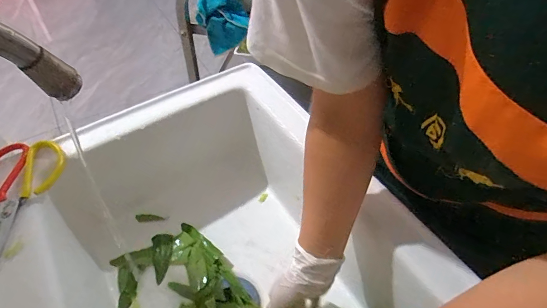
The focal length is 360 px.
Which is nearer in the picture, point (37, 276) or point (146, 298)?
point (37, 276)

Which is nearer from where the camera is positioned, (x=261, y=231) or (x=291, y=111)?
(x=291, y=111)

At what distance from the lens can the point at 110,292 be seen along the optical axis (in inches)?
21.30

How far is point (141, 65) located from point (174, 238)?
58.84 inches

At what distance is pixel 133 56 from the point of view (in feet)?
6.360

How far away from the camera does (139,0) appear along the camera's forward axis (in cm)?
234.1

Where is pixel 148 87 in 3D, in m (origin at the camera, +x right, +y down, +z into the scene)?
(-0.629, -0.336, 1.739)

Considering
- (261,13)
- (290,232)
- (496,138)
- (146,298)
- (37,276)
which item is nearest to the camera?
(496,138)

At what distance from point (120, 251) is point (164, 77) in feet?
4.394

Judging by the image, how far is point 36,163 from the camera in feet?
1.587

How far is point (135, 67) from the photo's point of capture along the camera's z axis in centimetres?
184.6

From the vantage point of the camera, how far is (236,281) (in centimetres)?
57.7

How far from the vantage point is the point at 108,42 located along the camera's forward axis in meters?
2.069

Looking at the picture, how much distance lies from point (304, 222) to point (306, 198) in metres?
0.032

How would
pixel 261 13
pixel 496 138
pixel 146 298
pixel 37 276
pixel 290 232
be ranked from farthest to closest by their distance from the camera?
pixel 290 232 > pixel 146 298 > pixel 37 276 > pixel 261 13 > pixel 496 138

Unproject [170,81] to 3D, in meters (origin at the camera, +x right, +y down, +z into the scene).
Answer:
(-0.526, -0.370, 1.773)

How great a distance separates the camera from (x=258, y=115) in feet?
1.971

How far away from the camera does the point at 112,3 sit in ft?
7.765

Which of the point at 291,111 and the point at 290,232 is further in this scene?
the point at 290,232

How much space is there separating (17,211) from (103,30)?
2.080 meters

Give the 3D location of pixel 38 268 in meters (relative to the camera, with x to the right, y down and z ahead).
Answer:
(-0.274, 0.133, 0.407)

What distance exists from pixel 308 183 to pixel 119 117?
0.328 meters

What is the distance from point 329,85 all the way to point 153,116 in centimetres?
33.7
